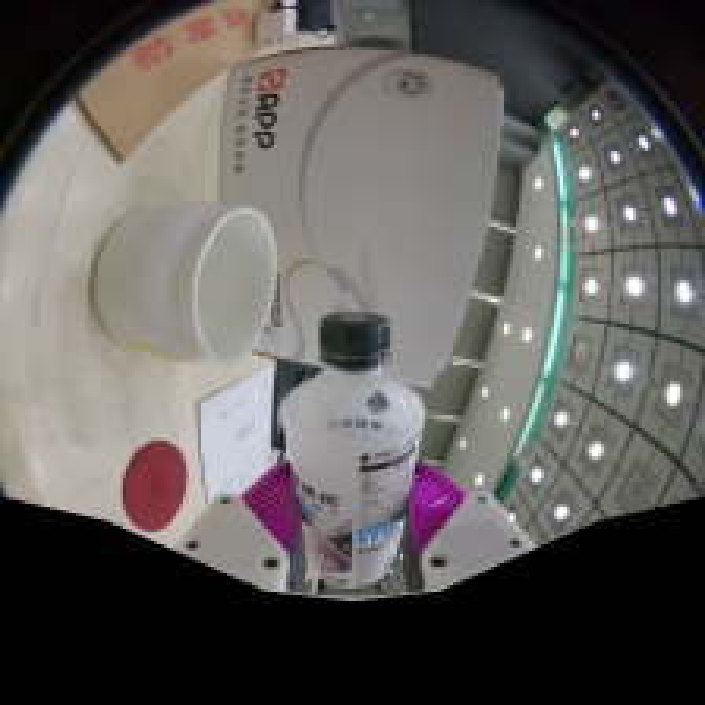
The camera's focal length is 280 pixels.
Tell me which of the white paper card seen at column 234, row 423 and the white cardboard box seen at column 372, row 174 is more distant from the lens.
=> the white paper card
